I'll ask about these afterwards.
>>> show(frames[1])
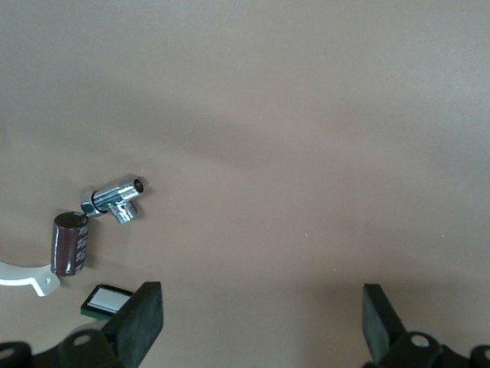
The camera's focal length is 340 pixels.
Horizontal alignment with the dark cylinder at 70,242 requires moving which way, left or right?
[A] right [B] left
B
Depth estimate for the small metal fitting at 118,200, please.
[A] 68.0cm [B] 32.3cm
B
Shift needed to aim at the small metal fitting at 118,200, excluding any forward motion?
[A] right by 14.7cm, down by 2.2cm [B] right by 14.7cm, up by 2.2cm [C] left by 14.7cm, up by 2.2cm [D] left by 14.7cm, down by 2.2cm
C
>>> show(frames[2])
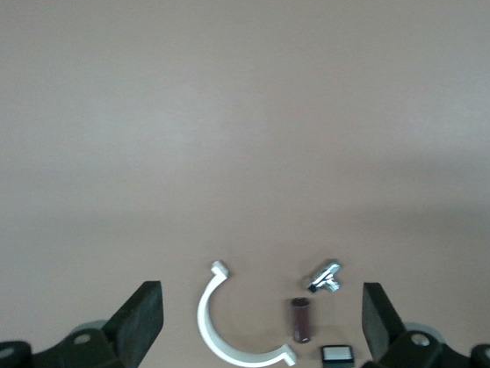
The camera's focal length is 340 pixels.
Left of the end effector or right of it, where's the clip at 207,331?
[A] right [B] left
B
